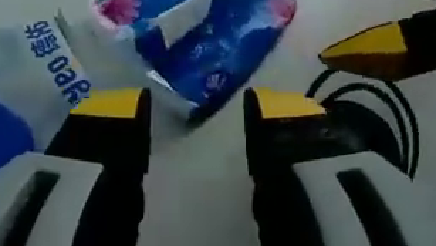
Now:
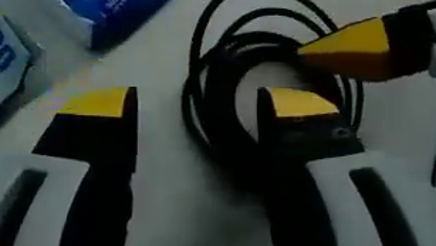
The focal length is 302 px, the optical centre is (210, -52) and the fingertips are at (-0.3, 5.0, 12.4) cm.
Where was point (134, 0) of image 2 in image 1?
[231, 79]
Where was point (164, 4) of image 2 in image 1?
[251, 75]
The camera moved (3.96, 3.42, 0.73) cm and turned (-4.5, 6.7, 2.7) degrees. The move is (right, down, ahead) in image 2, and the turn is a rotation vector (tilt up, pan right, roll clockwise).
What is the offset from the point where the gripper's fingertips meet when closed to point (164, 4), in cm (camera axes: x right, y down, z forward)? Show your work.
In image 1: (251, 75)
Lens distortion: too large to triangulate
Estimated depth ≈ 19.9 cm
Right of the camera = (x - centre x) · depth / focal length = (164 - 210) · 19.9 / 302 = -3.0 cm
Down from the camera = (y - centre y) · depth / focal length = (4 - (-52)) · 19.9 / 302 = 3.7 cm
Offset = (right, down, depth) - fingertips = (-3.0, 3.7, 19.9) - (-0.3, 5.0, 12.4) = (-2.7, -1.3, 7.5) cm
Would the fingertips close on that exact spot? no
